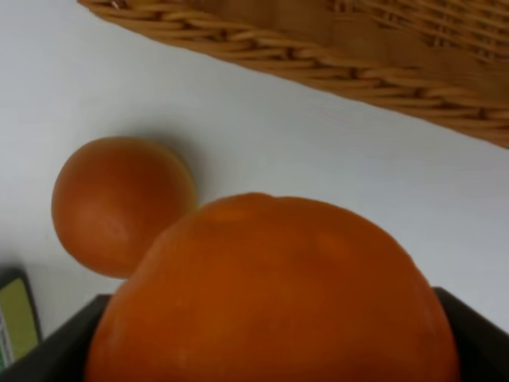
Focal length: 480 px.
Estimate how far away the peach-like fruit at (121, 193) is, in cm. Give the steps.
Real span ~ 6.5 cm
Edges: (66, 250), (167, 148)
Span in the image = sqrt((167 - 66)**2 + (250 - 148)**2) = 144 px
Distance = focal length * real span / span in the image = 480 * 6.5 / 144 = 21.7 cm
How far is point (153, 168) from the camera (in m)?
0.213
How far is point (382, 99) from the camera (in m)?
0.182
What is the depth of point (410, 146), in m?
0.251
